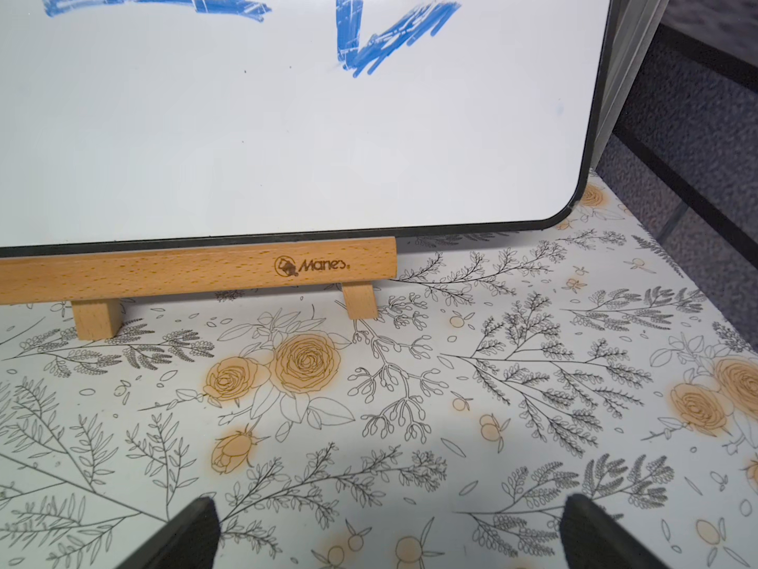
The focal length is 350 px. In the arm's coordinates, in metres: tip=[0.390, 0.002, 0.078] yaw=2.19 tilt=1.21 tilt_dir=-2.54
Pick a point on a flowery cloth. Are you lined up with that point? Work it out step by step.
Flowery cloth: at (389, 448)
Spot straight below the gripper: (383, 565)
Gap right in the picture ≈ 0.003 m
Gap up in the picture ≈ 0.045 m
Picture right, in the arm's axes = (cos(yaw), sin(yaw)) = (cos(2.19), sin(2.19)) = (-0.580, 0.814)
Picture up, in the arm's axes = (-sin(yaw), cos(yaw)) = (-0.814, -0.580)
Move = gap right × picture right + gap up × picture up = 0.003 × (-0.580, 0.814) + 0.045 × (-0.814, -0.580) = (-0.038, -0.024) m
New position = tip + move = (0.390, 0.002) + (-0.038, -0.024) = (0.352, -0.022) m
Length of the move = √((-0.038)² + (-0.024)²) = 0.045 m
Lined up (within 0.02 m)? 0.045 ≥ 0.02, so no
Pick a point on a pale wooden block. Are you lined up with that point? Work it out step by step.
Pale wooden block: at (96, 313)
Spot straight below the gripper: (383, 565)
Gap right in the picture ≈ -0.163 m
Gap up in the picture ≈ 0.106 m
Picture right, in the arm's axes = (cos(yaw), sin(yaw)) = (cos(2.19), sin(2.19)) = (-0.580, 0.814)
Picture up, in the arm's axes = (-sin(yaw), cos(yaw)) = (-0.814, -0.580)
Move = gap right × picture right + gap up × picture up = -0.163 × (-0.580, 0.814) + 0.106 × (-0.814, -0.580) = (0.008, -0.194) m
New position = tip + move = (0.390, 0.002) + (0.008, -0.194) = (0.398, -0.192) m
Length of the move = √(0.008² + (-0.194)²) = 0.194 m
Lined up (within 0.02 m)? 0.194 ≥ 0.02, so no
